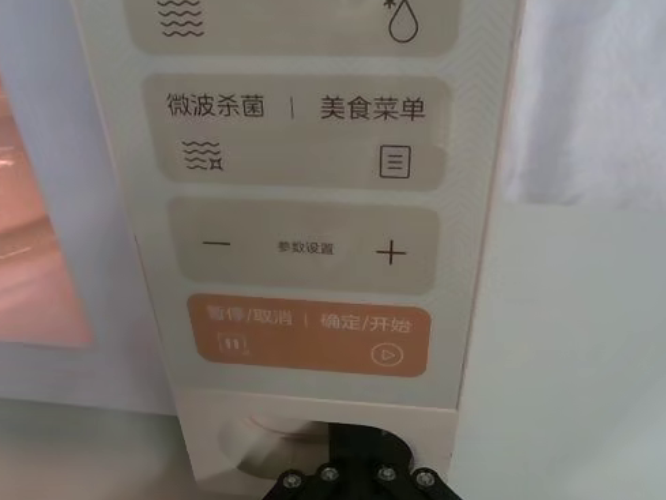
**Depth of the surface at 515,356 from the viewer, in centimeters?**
about 24.5 cm

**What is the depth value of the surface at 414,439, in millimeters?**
about 160 mm

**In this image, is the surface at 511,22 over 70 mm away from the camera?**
yes

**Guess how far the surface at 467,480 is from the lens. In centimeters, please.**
about 19.6 cm

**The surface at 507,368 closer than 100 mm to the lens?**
no

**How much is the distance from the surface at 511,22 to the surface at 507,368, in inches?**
about 7.2 in

